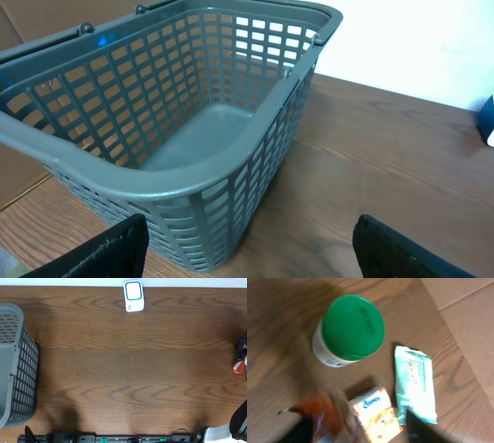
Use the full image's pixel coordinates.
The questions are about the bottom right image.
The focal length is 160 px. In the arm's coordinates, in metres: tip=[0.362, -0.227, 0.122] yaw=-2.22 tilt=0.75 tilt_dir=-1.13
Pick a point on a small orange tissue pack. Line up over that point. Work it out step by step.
Small orange tissue pack: pixel (376, 417)
Spot straight below the gripper: (316, 408)
Gap right in the image ≈ 0.077 m
Gap up in the image ≈ -0.013 m
Image right, in the arm's axes = (cos(yaw), sin(yaw)) = (cos(-2.22), sin(-2.22)) = (-0.605, -0.797)
Image up, in the arm's axes = (-sin(yaw), cos(yaw)) = (0.797, -0.605)
Move = gap right · image right + gap up · image up = 0.077 · (-0.605, -0.797) + (-0.013) · (0.797, -0.605) = (-0.057, -0.054) m
Goal = tip + move = (0.362, -0.227) + (-0.057, -0.054) = (0.305, -0.281) m
Distance to move = √((-0.057)² + (-0.054)²) = 0.079 m
Already lined up (within 0.02 m)? 0.079 ≥ 0.02, so no
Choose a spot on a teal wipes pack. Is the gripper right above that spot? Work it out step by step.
Teal wipes pack: pixel (414, 383)
Spot straight below the gripper: (316, 408)
Gap right in the image ≈ 0.164 m
Gap up in the image ≈ 0.039 m
Image right, in the arm's axes = (cos(yaw), sin(yaw)) = (cos(-2.22), sin(-2.22)) = (-0.605, -0.797)
Image up, in the arm's axes = (-sin(yaw), cos(yaw)) = (0.797, -0.605)
Move = gap right · image right + gap up · image up = 0.164 · (-0.605, -0.797) + 0.039 · (0.797, -0.605) = (-0.068, -0.154) m
Goal = tip + move = (0.362, -0.227) + (-0.068, -0.154) = (0.294, -0.381) m
Distance to move = √((-0.068)² + (-0.154)²) = 0.168 m
Lined up (within 0.02 m)? 0.168 ≥ 0.02, so no
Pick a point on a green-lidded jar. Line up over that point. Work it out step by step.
Green-lidded jar: pixel (352, 328)
Spot straight below the gripper: (316, 408)
Gap right in the image ≈ 0.017 m
Gap up in the image ≈ 0.085 m
Image right, in the arm's axes = (cos(yaw), sin(yaw)) = (cos(-2.22), sin(-2.22)) = (-0.605, -0.797)
Image up, in the arm's axes = (-sin(yaw), cos(yaw)) = (0.797, -0.605)
Move = gap right · image right + gap up · image up = 0.017 · (-0.605, -0.797) + 0.085 · (0.797, -0.605) = (0.057, -0.065) m
Goal = tip + move = (0.362, -0.227) + (0.057, -0.065) = (0.419, -0.292) m
Distance to move = √(0.057² + (-0.065)²) = 0.086 m
Already lined up (within 0.02 m)? 0.086 ≥ 0.02, so no
